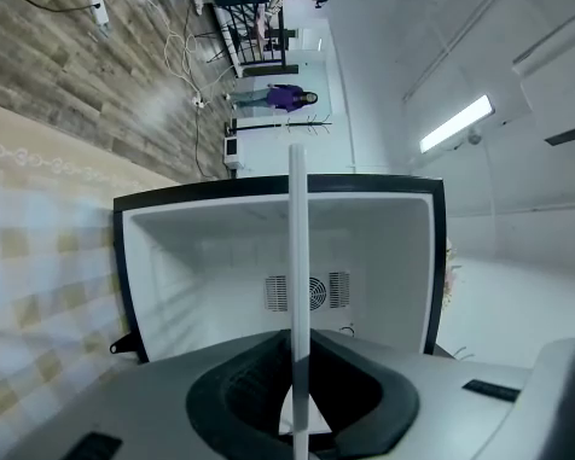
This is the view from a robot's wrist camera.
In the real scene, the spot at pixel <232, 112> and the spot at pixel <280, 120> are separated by 108.8 centimeters, point to point.
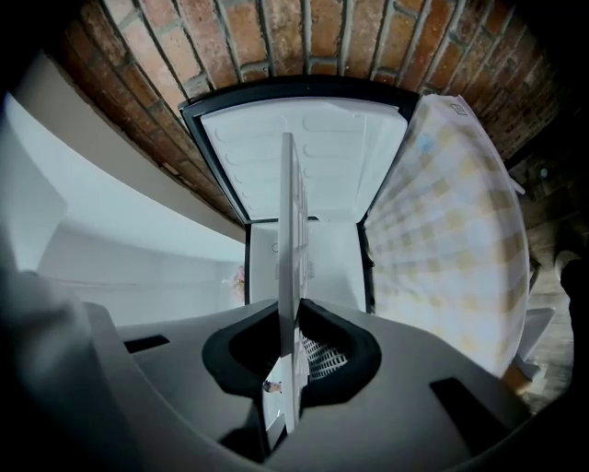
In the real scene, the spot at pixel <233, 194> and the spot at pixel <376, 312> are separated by 70.7 centimeters, point to point.
